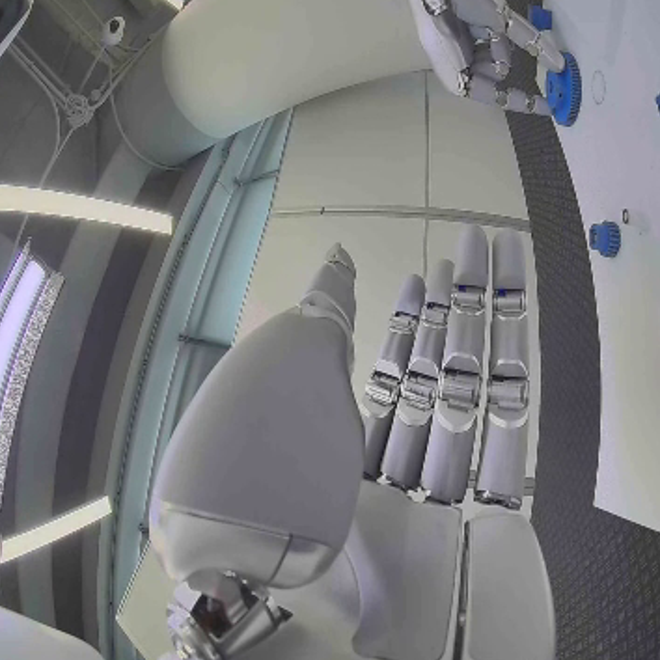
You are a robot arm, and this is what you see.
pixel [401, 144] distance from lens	45.3 in
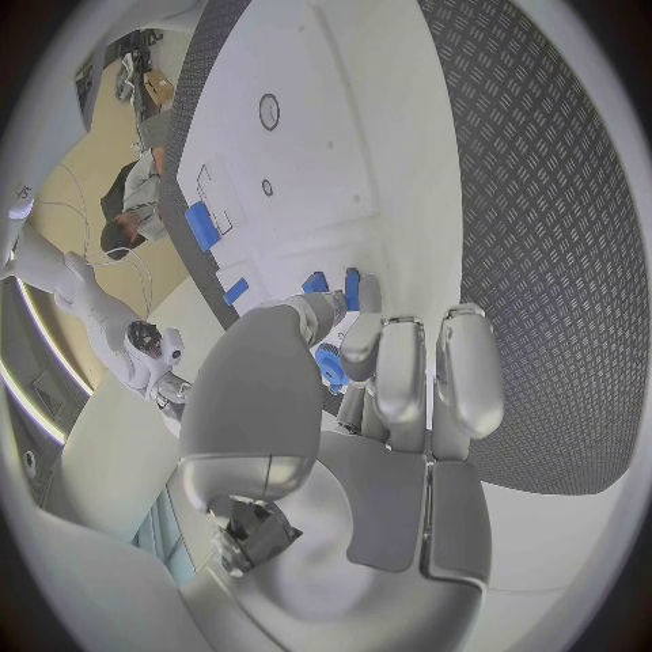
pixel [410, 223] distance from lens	3.8 in
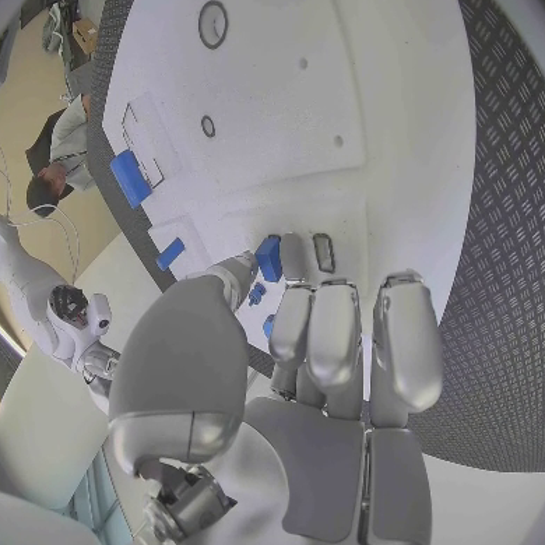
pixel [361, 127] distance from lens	2.7 in
